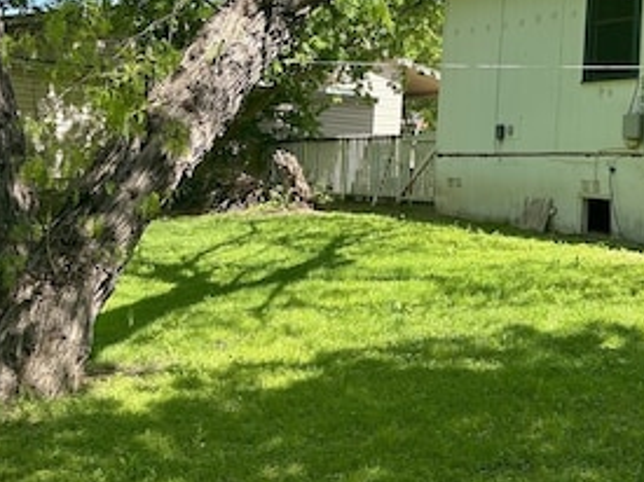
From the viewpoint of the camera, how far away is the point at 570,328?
636 centimetres

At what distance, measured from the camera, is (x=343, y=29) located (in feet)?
51.3

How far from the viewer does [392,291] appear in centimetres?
788

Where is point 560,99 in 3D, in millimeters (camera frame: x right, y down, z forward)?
(2788, -1644, 11999)

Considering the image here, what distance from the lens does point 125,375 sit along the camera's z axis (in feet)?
19.2

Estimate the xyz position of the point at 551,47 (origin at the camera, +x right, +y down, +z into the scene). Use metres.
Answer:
(2.74, -2.30, 12.22)

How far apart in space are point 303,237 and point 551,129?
3.26 metres

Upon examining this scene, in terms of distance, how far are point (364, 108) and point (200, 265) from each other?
1157cm

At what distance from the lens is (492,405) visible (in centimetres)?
486

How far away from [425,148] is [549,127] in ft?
12.5

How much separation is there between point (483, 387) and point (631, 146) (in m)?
6.35

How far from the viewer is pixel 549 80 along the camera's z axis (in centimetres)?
1224

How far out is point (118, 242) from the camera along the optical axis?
5.43 m

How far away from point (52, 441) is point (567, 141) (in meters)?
8.34

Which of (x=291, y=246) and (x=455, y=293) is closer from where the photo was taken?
(x=455, y=293)

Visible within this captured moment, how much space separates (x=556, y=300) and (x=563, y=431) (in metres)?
2.96

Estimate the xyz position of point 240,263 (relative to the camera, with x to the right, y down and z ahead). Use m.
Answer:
(-0.71, 0.18, 9.81)

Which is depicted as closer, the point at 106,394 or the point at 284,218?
the point at 106,394

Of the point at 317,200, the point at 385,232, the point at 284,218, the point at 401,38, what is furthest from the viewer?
the point at 401,38

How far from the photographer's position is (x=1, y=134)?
17.7ft

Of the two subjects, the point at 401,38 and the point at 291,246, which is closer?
the point at 291,246

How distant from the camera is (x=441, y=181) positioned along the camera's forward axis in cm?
1450

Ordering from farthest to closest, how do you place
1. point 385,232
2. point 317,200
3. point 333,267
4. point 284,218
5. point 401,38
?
point 401,38 → point 317,200 → point 284,218 → point 385,232 → point 333,267
